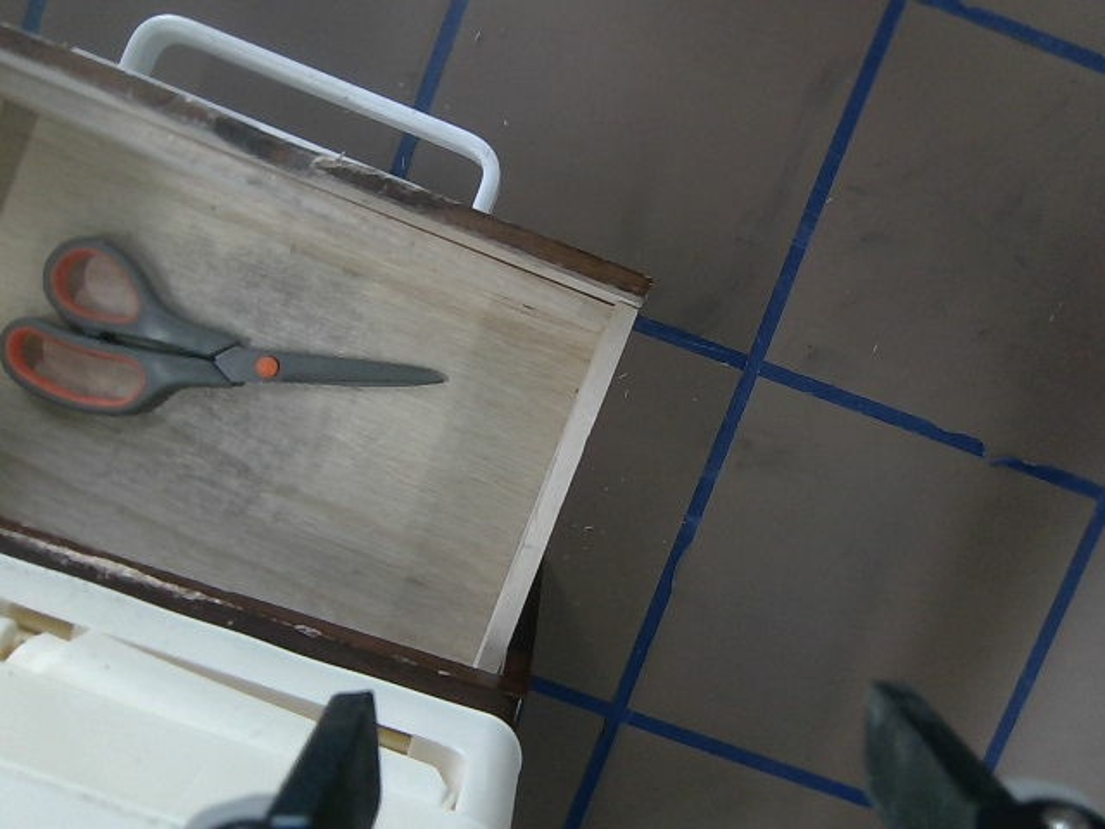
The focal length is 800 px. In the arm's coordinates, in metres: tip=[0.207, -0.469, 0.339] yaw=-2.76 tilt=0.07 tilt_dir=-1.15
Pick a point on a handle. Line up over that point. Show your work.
Handle: at (90, 375)
Spot straight below the gripper: (582, 490)
Offset right in the picture ≈ -0.231 m
Offset up in the picture ≈ 0.077 m
Picture right, in the arm's axes = (cos(yaw), sin(yaw)) = (cos(-2.76), sin(-2.76)) = (-0.928, -0.372)
Picture up, in the arm's axes = (-sin(yaw), cos(yaw)) = (0.372, -0.928)
Move = offset right × picture right + offset up × picture up = -0.231 × (-0.928, -0.372) + 0.077 × (0.372, -0.928) = (0.243, 0.014) m
Target = tip + move = (0.207, -0.469) + (0.243, 0.014) = (0.450, -0.455) m
Length of the move = √(0.243² + 0.014²) = 0.243 m
Lined up already (within 0.02 m)? 0.243 ≥ 0.02, so no
